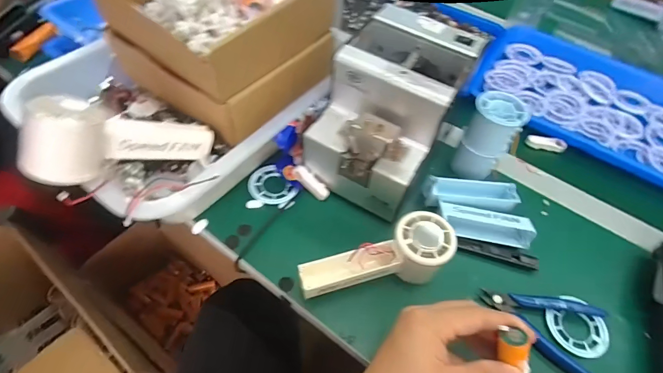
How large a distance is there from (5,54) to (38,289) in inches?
27.45

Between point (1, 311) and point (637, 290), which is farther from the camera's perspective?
point (1, 311)

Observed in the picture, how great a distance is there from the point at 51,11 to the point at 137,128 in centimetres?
34.7

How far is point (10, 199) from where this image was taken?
90.3 centimetres

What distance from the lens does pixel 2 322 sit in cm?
94.0

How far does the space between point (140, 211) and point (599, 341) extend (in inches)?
17.69

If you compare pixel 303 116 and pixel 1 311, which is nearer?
pixel 303 116

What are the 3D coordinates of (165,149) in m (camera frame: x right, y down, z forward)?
(-0.164, -0.036, 0.362)

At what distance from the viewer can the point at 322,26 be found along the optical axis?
0.444 metres

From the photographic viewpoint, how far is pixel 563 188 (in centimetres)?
50.7

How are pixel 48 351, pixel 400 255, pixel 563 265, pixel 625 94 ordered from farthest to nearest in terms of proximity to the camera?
1. pixel 48 351
2. pixel 625 94
3. pixel 563 265
4. pixel 400 255

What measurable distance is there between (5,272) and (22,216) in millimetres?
385

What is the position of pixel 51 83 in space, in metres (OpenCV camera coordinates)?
(-0.318, -0.118, 0.418)

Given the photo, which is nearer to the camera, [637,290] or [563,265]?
[637,290]

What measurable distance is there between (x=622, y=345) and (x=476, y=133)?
0.874 ft

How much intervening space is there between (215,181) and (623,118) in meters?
0.592

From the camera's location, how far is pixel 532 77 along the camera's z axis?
0.607 meters

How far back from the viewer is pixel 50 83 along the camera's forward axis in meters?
0.417

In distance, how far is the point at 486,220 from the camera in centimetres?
40.5

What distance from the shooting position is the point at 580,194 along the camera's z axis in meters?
0.489

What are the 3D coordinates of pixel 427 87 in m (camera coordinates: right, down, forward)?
(0.089, -0.092, 0.339)

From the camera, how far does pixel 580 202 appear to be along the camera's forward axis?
1.600 feet

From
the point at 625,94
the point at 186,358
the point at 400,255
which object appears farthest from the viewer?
the point at 625,94
